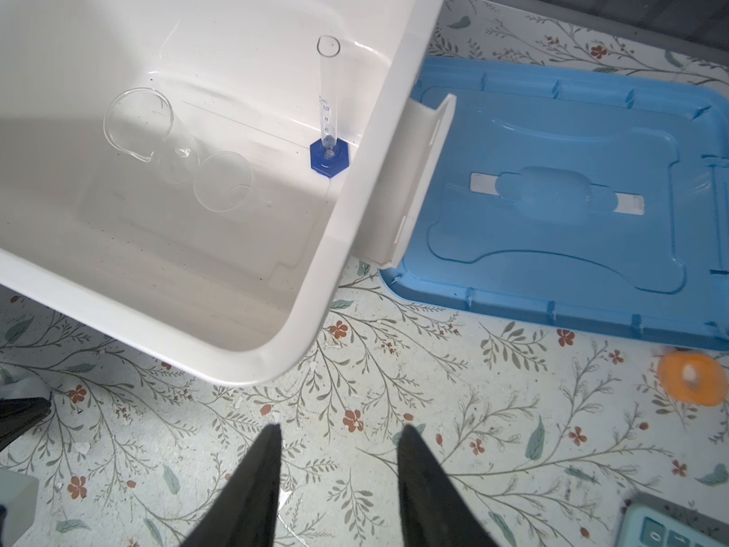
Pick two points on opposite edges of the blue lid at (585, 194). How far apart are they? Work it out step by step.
Actual size ≈ 24.7 cm
Edge pixels: (565, 328), (604, 74)
Size in pixels = √((604 - 565)² + (328 - 74)²) = 257 px
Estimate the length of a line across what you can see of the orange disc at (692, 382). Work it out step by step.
Actual size ≈ 3.9 cm
Edge pixels: (689, 402), (697, 354)
Size in pixels = √((697 - 689)² + (402 - 354)²) = 49 px
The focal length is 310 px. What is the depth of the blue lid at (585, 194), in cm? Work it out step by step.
Depth = focal length · actual size / size in pixels = 310 · 24.7 / 257 = 29.8 cm
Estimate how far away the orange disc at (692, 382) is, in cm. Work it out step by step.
Depth = focal length · actual size / size in pixels = 310 · 3.9 / 49 = 24.7 cm
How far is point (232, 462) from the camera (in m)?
0.272
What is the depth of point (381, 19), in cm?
19.9
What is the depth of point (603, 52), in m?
0.337
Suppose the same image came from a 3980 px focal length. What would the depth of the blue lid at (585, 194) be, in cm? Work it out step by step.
Depth = focal length · actual size / size in pixels = 3980 · 24.7 / 257 = 382.5 cm
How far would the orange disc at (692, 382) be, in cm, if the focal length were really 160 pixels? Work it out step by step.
Depth = focal length · actual size / size in pixels = 160 · 3.9 / 49 = 12.7 cm
